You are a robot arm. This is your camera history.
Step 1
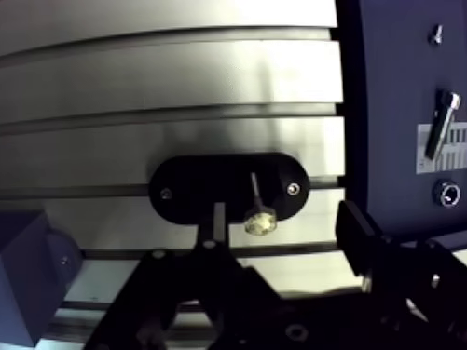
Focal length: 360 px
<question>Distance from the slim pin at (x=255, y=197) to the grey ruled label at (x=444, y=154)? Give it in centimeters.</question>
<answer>14.6</answer>
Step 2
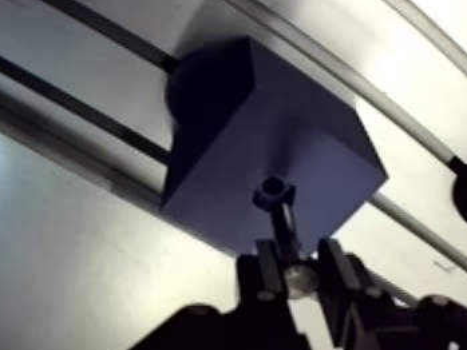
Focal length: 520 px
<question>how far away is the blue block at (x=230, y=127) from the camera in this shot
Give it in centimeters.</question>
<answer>20.8</answer>
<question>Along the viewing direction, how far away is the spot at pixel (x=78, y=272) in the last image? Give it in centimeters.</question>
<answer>32.8</answer>
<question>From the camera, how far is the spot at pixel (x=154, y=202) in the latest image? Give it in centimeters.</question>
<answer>30.7</answer>
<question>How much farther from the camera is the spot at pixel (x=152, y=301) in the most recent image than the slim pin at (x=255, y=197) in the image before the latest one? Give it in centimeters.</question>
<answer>13.1</answer>
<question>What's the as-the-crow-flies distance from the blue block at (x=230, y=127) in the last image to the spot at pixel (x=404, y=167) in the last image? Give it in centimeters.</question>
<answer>14.0</answer>
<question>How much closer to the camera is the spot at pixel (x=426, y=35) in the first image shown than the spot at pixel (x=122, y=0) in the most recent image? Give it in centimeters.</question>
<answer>4.2</answer>
